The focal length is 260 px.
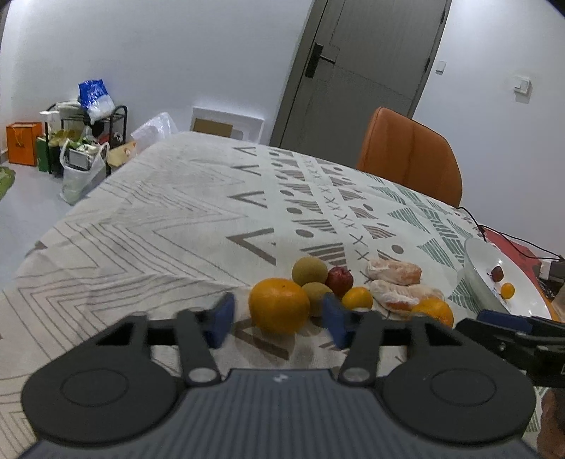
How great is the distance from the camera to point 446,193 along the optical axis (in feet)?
2.563

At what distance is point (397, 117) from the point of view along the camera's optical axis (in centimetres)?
71.4

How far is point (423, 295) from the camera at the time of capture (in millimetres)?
210

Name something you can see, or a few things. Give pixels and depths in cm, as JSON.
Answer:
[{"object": "big orange", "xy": [279, 305], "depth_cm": 15.0}, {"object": "patterned tablecloth", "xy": [159, 211], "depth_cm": 22.4}]

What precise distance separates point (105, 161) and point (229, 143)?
1.252m

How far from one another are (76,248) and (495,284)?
20.18 inches

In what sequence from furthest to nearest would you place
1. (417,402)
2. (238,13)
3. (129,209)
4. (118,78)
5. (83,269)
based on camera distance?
(118,78), (238,13), (129,209), (83,269), (417,402)

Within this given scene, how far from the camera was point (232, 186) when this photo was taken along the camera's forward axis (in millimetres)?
303

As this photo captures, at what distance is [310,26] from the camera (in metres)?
1.179

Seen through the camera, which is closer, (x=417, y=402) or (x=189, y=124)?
(x=417, y=402)

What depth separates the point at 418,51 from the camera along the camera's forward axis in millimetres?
1244

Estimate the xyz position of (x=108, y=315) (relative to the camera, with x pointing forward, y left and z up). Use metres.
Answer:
(0.132, 0.106, -0.049)

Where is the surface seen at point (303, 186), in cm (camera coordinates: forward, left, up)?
(36.0, -3.2, 6.9)

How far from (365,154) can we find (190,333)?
0.677 meters

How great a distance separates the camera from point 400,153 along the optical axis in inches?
29.22

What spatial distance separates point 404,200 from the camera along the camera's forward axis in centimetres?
43.7

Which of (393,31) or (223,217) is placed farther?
(393,31)

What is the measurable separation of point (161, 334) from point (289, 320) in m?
0.084
